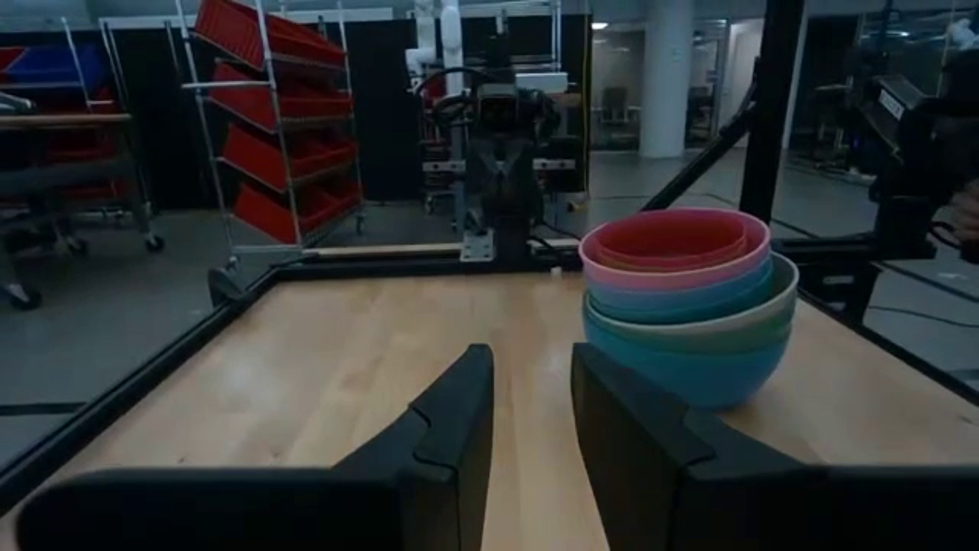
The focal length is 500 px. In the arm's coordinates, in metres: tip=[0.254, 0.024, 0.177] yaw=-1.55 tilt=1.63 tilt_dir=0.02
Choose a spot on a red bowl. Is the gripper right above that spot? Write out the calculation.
Red bowl: at (673, 242)
Going straight down, the gripper lands: below the image
Gap right in the image ≈ 0.158 m
Gap up in the image ≈ 0.357 m
Image right, in the arm's axes = (cos(yaw), sin(yaw)) = (cos(-1.55), sin(-1.55)) = (0.021, -1.000)
Image up, in the arm's axes = (-sin(yaw), cos(yaw)) = (1.000, 0.021)
Move = gap right × image right + gap up × image up = 0.158 × (0.021, -1.000) + 0.357 × (1.000, 0.021) = (0.360, -0.151) m
New position = tip + move = (0.254, 0.024) + (0.360, -0.151) = (0.614, -0.127) m
Length of the move = √(0.360² + (-0.151)²) = 0.390 m
Lined up (within 0.02 m)? 0.390 ≥ 0.02, so no
